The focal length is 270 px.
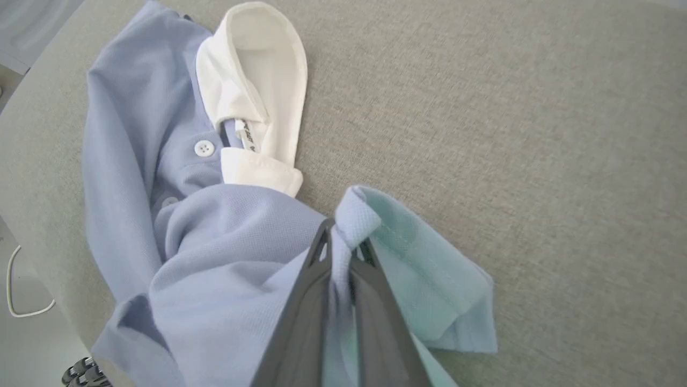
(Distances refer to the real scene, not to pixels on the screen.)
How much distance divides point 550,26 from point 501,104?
0.08 metres

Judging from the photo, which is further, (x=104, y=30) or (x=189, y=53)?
(x=104, y=30)

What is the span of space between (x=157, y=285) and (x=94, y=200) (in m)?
0.10

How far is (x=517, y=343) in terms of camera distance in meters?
0.13

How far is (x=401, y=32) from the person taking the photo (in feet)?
0.68

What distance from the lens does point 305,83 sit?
0.20 m

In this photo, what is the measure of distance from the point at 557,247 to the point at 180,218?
0.20 metres

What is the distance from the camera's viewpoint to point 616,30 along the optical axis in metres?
0.18

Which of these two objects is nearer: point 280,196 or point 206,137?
point 280,196

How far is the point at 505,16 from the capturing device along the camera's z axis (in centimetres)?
19.5

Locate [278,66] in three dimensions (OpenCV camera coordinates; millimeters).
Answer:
(-46, -91, 191)

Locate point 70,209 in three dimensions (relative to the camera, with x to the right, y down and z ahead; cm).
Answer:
(-25.4, 1.6, 23.8)

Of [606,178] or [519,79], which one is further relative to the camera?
[519,79]

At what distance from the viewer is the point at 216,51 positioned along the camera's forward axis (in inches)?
6.90

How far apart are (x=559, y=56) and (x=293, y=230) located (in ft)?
0.69

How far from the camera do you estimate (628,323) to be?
120mm

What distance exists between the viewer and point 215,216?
14.0 centimetres

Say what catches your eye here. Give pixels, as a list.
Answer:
- cloth (354,221)
